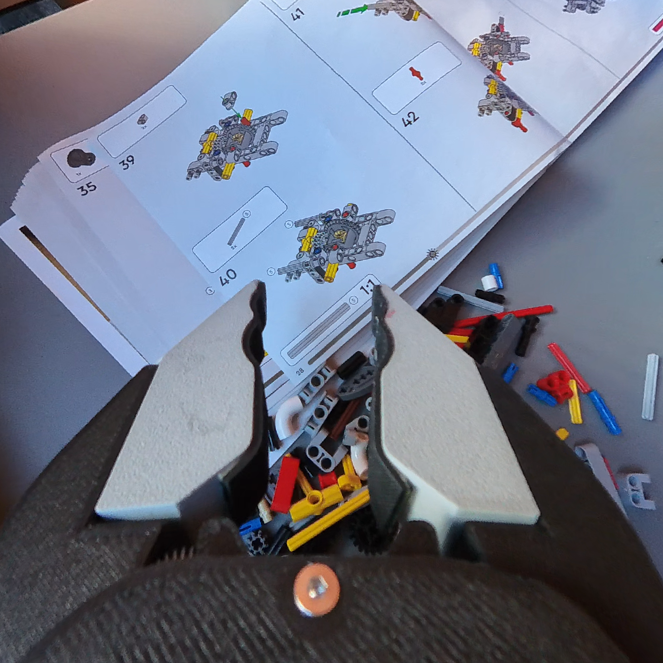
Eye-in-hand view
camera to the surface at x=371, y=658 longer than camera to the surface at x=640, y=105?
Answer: no
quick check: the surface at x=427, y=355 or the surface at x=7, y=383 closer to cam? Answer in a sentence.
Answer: Looking at the surface at x=427, y=355 and the surface at x=7, y=383, what sits nearer the lens is the surface at x=427, y=355.
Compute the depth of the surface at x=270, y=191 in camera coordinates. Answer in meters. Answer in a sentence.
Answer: The surface at x=270, y=191 lies at roughly 0.208 meters from the camera.
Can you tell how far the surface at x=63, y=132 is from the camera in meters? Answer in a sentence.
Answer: Seen from the camera, the surface at x=63, y=132 lies at a depth of 0.219 meters.
